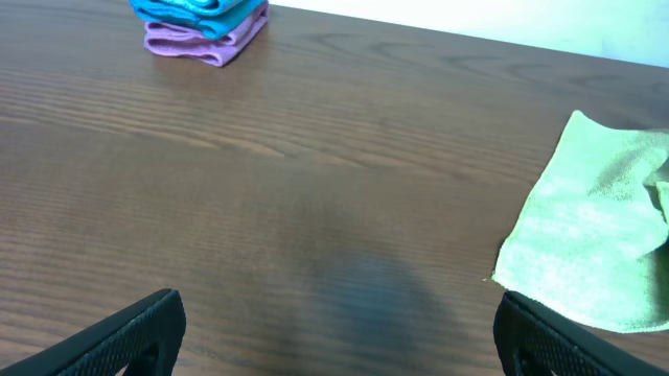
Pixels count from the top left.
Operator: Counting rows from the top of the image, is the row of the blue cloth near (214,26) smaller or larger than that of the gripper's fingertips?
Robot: The row number is smaller for the blue cloth near (214,26).
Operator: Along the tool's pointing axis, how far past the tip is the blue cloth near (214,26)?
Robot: Approximately 344 mm.
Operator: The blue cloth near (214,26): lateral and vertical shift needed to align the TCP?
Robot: Roughly 135 mm to the left and 70 mm up.
